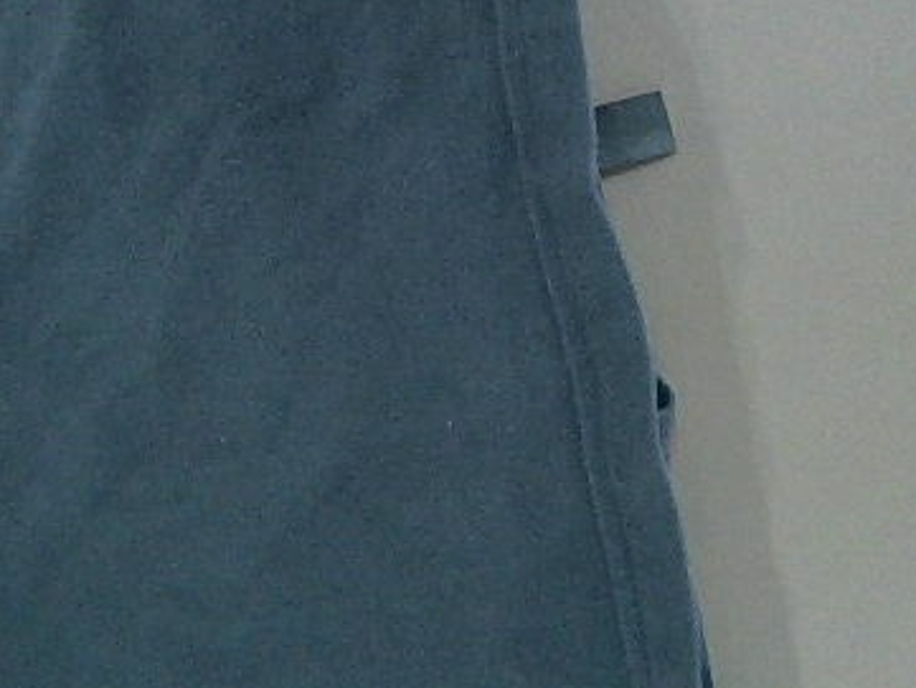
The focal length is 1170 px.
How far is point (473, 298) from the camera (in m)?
0.306
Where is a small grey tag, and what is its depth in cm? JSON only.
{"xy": [633, 130], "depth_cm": 29.8}
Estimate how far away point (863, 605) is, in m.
0.288
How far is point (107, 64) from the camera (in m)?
0.340
